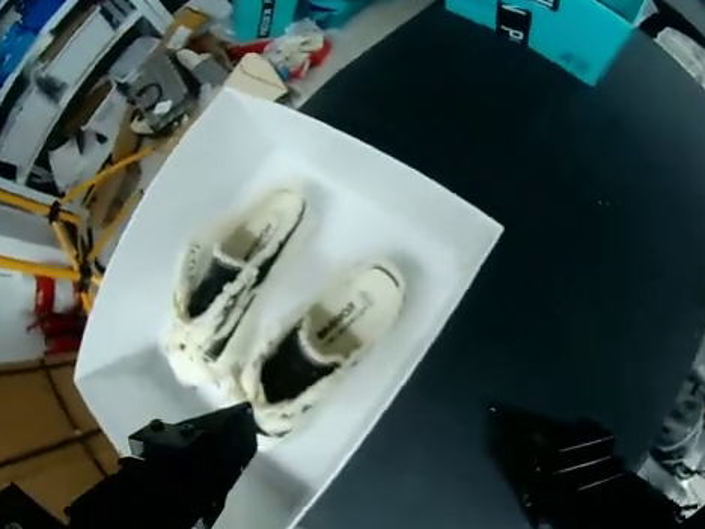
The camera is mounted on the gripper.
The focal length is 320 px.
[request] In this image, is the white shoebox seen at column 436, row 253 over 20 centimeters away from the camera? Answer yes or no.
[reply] yes
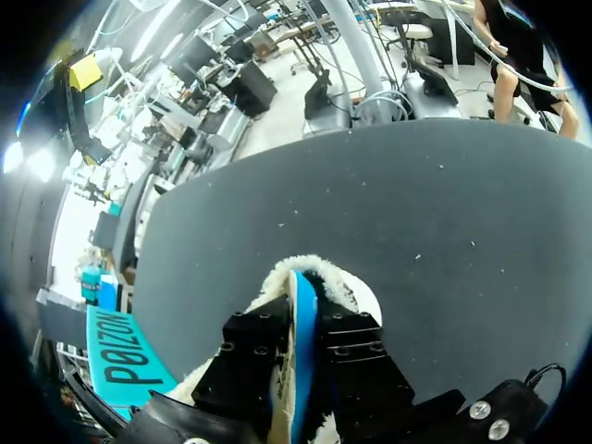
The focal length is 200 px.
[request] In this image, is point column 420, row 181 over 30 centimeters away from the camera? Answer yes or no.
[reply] no
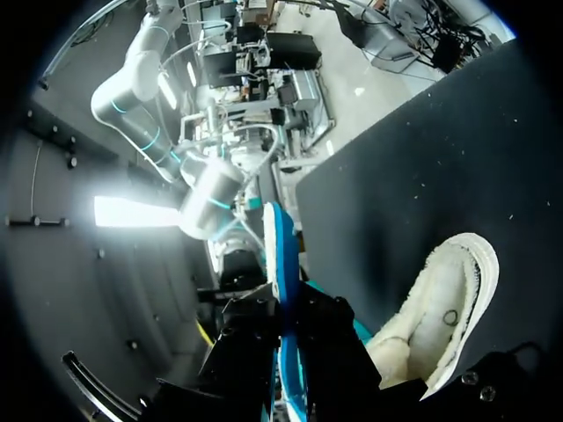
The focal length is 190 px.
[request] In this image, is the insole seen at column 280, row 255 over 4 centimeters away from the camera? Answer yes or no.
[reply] yes
